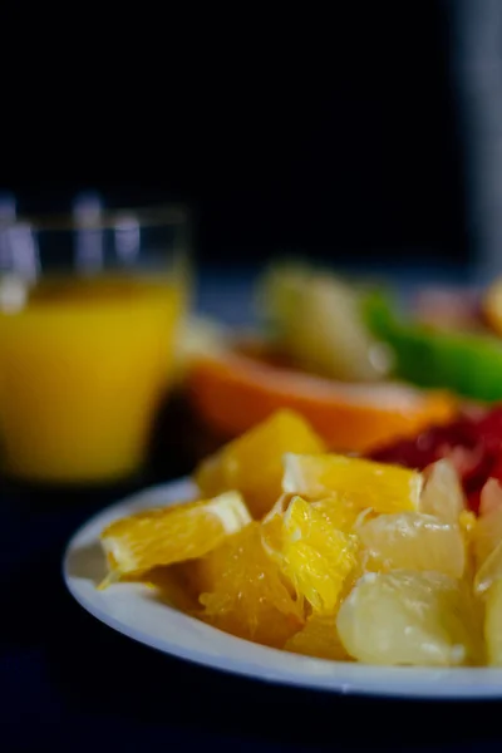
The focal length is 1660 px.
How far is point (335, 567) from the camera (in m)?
0.422
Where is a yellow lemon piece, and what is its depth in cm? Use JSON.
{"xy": [408, 620], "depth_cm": 40.0}
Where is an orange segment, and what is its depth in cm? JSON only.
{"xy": [310, 397], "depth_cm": 62.4}
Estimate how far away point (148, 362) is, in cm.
64.2
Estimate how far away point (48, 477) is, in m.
0.633
